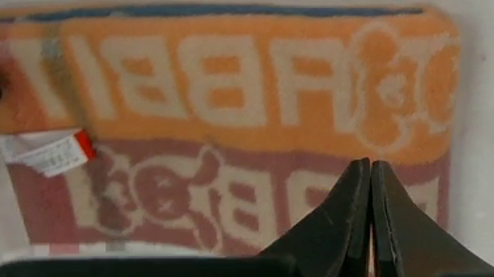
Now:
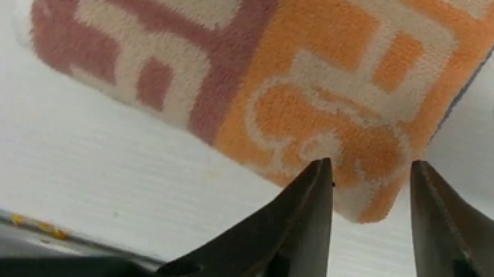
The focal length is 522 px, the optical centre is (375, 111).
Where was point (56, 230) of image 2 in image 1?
out of view
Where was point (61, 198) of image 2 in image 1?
out of view
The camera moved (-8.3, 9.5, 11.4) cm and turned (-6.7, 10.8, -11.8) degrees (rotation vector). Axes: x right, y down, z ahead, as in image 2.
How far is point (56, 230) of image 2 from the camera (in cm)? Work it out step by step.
Match in image 1: out of view, so can't triangulate
Depth by eye ≈ 21.4 cm
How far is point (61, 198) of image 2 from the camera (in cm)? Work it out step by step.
Match in image 1: out of view, so can't triangulate
Depth by eye ≈ 20.6 cm
